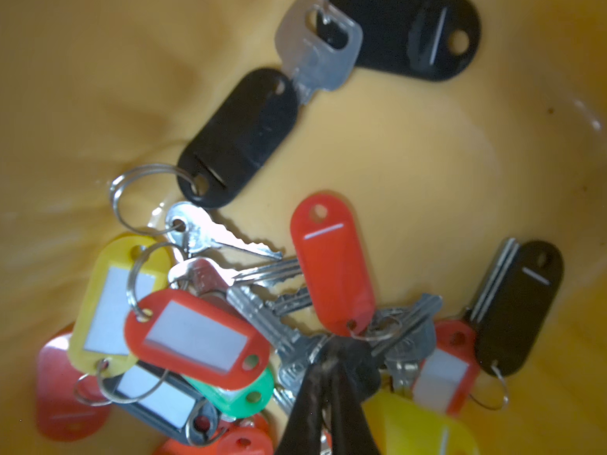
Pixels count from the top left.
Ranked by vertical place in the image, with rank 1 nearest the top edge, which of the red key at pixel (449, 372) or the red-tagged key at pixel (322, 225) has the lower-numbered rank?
the red-tagged key
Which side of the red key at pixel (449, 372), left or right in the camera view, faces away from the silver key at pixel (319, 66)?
right
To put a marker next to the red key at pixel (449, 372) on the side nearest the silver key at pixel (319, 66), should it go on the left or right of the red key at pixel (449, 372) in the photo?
left
